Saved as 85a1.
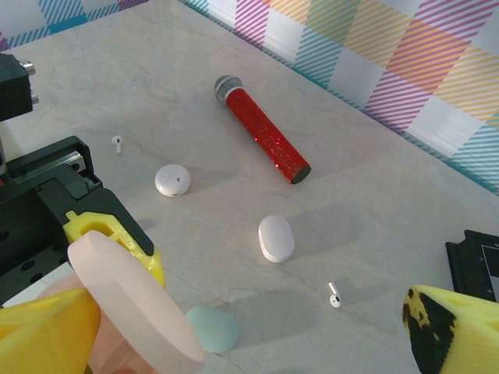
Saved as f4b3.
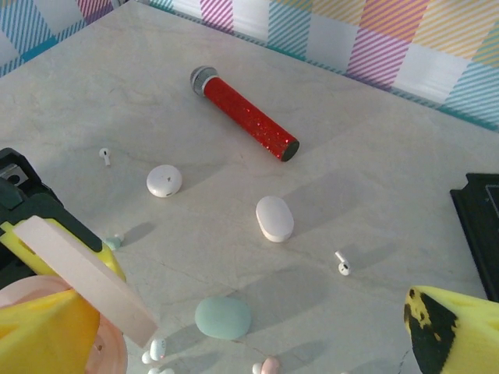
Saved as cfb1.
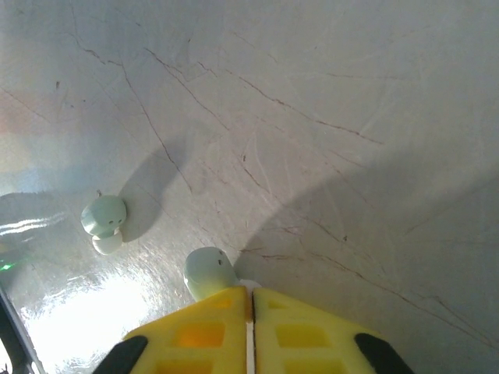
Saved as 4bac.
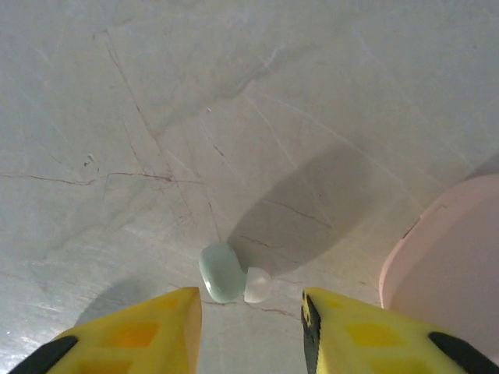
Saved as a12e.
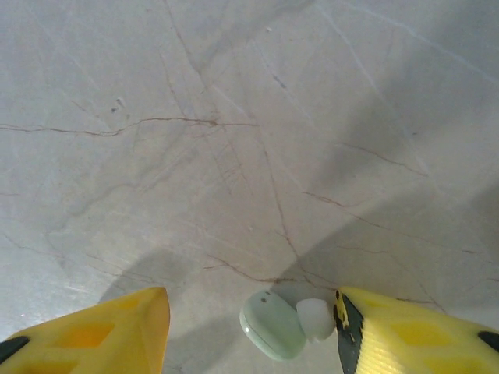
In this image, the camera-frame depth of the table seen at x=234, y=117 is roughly 9 cm.
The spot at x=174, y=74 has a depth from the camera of 10 cm.
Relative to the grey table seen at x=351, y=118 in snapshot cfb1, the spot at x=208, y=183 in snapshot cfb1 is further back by 3 cm.
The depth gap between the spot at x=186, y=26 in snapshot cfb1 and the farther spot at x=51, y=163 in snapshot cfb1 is 7 cm.
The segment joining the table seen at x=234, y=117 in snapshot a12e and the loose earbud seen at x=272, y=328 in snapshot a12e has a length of 6 cm.
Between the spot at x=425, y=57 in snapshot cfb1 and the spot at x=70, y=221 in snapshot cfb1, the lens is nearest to the spot at x=425, y=57 in snapshot cfb1.
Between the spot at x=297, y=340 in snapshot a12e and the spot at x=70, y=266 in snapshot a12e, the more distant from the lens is the spot at x=70, y=266 in snapshot a12e.
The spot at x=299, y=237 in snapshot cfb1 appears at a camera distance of 9 cm.
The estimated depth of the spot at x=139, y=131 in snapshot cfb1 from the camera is 12 cm.
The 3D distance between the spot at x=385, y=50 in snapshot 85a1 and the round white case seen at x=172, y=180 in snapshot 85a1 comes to 41 cm.
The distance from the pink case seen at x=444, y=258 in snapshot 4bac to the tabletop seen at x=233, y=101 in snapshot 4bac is 8 cm.
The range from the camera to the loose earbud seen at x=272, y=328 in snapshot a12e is 9 cm.
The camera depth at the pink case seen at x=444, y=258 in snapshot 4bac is 9 cm.
